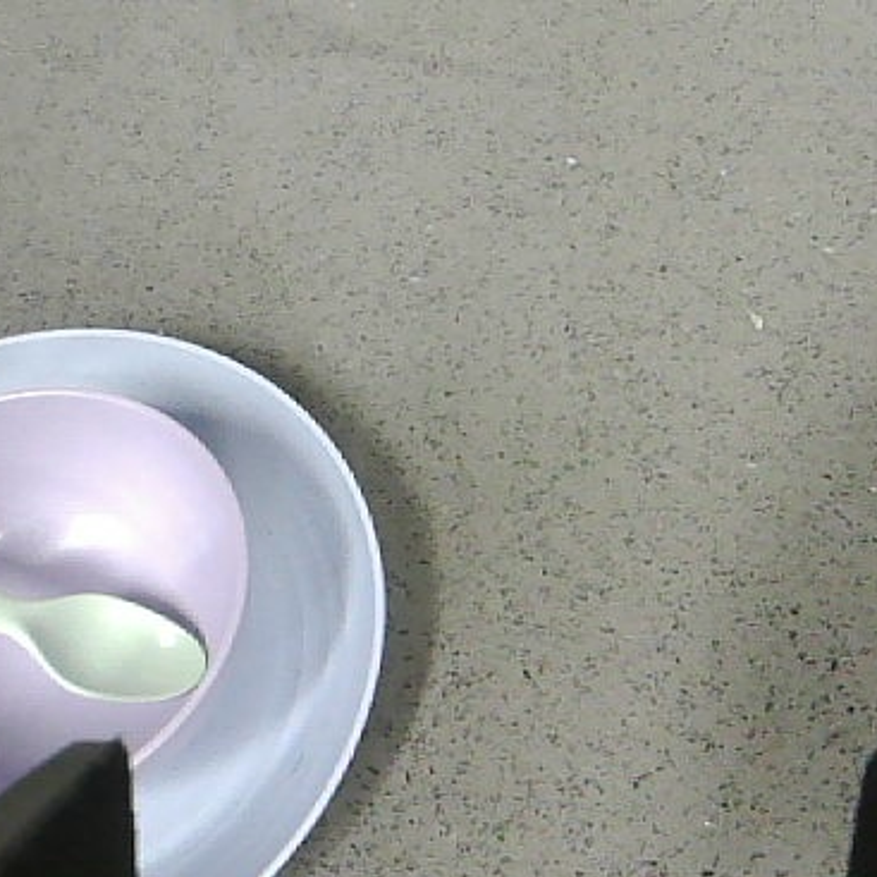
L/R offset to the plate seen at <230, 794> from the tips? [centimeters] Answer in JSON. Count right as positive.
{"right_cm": -8.4}
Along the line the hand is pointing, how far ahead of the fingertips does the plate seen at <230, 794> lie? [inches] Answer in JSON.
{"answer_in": 8.4}
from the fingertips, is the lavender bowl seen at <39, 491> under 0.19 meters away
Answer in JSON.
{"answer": false}
